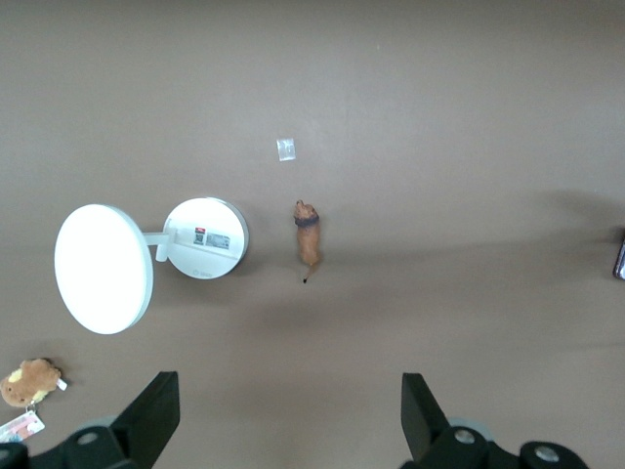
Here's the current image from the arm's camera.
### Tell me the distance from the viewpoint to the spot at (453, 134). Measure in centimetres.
55.3

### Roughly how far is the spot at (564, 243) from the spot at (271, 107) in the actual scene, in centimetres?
49.0

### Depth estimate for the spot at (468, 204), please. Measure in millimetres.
569

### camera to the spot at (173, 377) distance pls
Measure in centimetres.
14.7

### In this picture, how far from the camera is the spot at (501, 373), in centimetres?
61.0

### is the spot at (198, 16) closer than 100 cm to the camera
Yes.

